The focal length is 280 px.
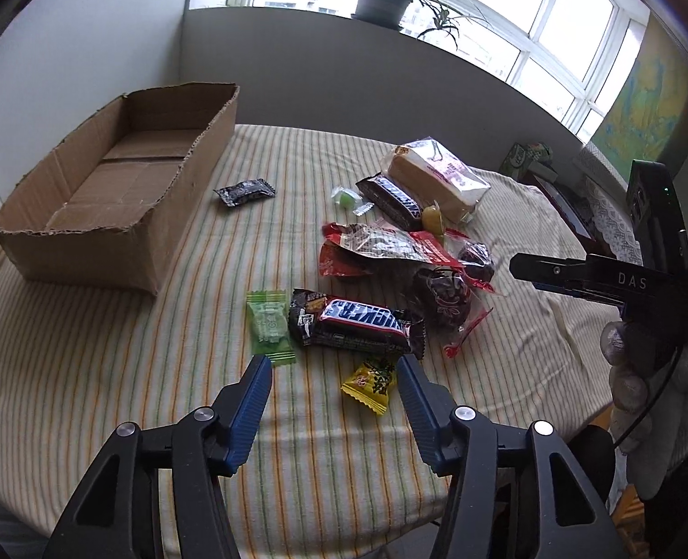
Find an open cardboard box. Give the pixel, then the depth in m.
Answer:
[113, 185], 0.186 m

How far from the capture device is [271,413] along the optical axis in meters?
0.13

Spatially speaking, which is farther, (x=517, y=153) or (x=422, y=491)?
(x=517, y=153)

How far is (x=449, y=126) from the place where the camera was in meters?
0.74

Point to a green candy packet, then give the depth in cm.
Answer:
[268,326], 15.2 cm

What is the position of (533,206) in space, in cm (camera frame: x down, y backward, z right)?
(-12.7, -39.0, 32.8)

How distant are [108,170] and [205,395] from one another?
25.8 centimetres

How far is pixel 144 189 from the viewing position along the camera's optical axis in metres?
0.19

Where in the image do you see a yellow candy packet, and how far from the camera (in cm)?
(371, 381), 14.4 cm

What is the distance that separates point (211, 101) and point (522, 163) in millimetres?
956

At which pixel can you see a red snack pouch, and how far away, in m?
(376,249), 0.188 m

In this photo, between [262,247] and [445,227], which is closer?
[262,247]

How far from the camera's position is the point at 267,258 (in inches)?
7.41

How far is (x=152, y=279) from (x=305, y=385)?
106 mm

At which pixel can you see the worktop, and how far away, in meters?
[113,372], 0.110 meters

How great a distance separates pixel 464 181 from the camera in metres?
0.28

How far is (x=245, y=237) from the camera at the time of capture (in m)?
0.20

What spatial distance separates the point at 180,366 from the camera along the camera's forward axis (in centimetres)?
12.7

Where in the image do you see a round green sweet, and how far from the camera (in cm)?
(345, 198), 24.1 cm

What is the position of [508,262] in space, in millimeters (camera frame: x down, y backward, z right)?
(-20, -269, 181)

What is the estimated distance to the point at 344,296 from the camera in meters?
0.18

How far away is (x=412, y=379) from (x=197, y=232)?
17.8 centimetres

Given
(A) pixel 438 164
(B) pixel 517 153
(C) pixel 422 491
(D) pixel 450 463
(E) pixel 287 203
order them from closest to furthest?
(D) pixel 450 463, (C) pixel 422 491, (E) pixel 287 203, (A) pixel 438 164, (B) pixel 517 153
